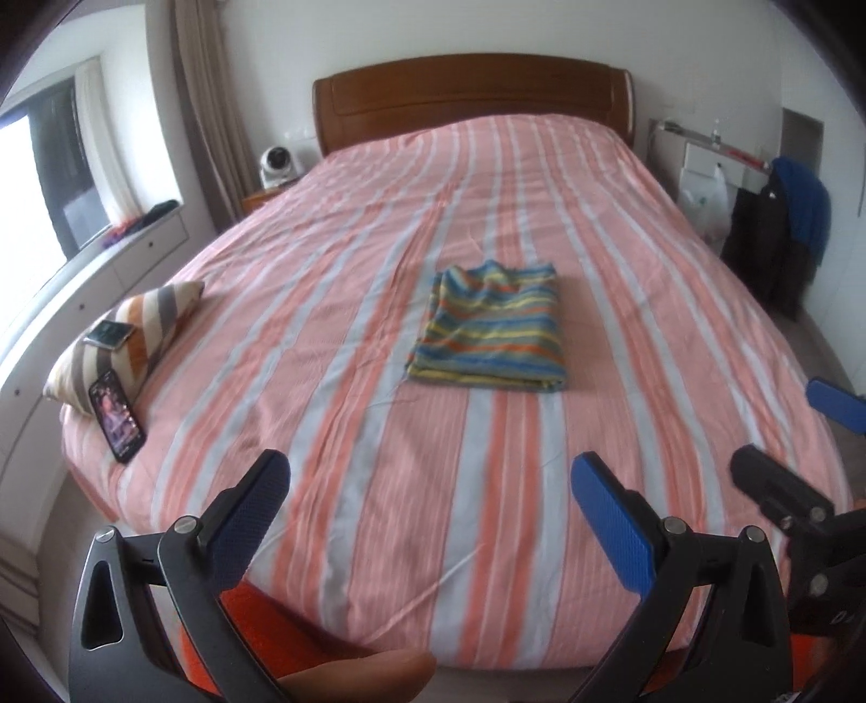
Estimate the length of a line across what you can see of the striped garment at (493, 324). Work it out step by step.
True size: about 18.6 cm
Edge pixels: (427, 320), (561, 329)
Size in pixels = sqrt((561 - 427)^2 + (329 - 320)^2) = 134 px
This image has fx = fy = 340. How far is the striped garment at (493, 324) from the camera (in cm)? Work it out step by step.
Depth = focal length * true size / size in pixels = 340 * 18.6 / 134 = 47.2 cm
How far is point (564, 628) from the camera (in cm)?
19.3
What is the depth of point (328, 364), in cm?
43.2
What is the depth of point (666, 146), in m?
1.19
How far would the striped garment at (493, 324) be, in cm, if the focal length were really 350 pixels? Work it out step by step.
Depth = focal length * true size / size in pixels = 350 * 18.6 / 134 = 48.6 cm
